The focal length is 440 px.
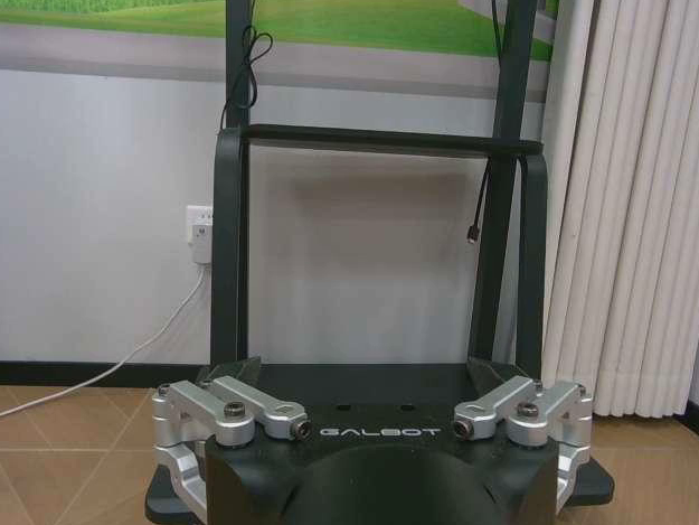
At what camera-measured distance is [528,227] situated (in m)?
0.750

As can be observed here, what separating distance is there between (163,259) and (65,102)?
1.216 ft

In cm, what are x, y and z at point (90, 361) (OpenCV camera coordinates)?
(-60.6, 23.0, 100.6)

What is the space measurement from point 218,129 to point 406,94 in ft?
1.326

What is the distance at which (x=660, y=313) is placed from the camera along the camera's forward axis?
922mm

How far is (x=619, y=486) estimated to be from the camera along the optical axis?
79.8cm

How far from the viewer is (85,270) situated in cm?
95.9

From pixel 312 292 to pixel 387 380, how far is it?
25.8 cm

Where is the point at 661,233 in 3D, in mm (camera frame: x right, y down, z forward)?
(630, -59, 886)

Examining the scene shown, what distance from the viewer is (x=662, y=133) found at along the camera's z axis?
84.6 cm

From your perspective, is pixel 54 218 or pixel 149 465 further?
pixel 54 218

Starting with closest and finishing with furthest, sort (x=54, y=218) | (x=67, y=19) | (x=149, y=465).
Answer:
(x=149, y=465) → (x=67, y=19) → (x=54, y=218)

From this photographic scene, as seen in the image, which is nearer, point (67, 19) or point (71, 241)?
point (67, 19)

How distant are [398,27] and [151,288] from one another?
77.6cm

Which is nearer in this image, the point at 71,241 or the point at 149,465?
the point at 149,465

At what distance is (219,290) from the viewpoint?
27.18 inches

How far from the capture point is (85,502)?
2.230ft

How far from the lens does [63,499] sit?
68.2 cm

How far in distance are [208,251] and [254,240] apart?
0.337 feet

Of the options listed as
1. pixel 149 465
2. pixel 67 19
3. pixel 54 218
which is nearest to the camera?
pixel 149 465

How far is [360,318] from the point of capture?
1037mm

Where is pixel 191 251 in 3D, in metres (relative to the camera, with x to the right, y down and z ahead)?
(-0.350, -0.025, 0.964)

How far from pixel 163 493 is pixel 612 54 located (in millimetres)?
1041
